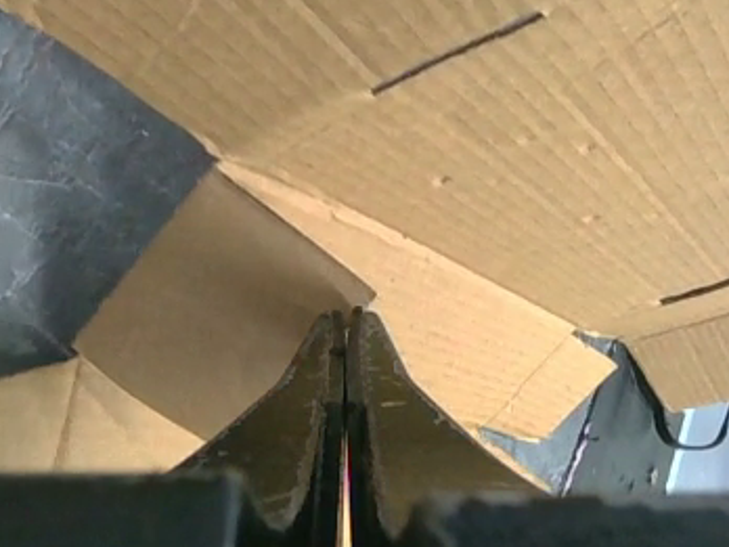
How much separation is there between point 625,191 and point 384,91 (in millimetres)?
69

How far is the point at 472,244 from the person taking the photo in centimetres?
19.7

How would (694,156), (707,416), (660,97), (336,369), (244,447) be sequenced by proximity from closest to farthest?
(244,447)
(336,369)
(660,97)
(694,156)
(707,416)

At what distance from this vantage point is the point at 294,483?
75 millimetres

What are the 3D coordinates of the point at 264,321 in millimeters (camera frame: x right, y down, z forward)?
(-18, 9, 151)

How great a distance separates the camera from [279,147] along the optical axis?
0.481 ft

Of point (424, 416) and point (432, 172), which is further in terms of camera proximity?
point (432, 172)

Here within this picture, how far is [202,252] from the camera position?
0.151m

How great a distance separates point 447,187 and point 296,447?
0.298 ft

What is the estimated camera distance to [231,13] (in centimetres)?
11.8

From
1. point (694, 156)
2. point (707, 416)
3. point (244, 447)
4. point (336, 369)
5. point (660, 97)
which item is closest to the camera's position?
point (244, 447)

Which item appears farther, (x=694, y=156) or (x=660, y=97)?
(x=694, y=156)

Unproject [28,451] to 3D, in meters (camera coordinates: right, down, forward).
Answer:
(-0.062, 0.033, 0.153)

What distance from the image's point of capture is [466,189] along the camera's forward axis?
16.8cm

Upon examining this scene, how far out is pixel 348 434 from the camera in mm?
99

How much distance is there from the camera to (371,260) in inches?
7.13

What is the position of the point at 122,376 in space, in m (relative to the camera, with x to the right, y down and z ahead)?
(-0.046, 0.020, 0.159)

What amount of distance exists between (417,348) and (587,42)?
0.108 metres

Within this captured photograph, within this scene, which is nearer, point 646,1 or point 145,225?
point 646,1

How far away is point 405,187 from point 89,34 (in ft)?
0.222

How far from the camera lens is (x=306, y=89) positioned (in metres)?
0.132

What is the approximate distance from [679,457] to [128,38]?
44.6 cm

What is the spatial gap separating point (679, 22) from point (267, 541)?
0.351 ft
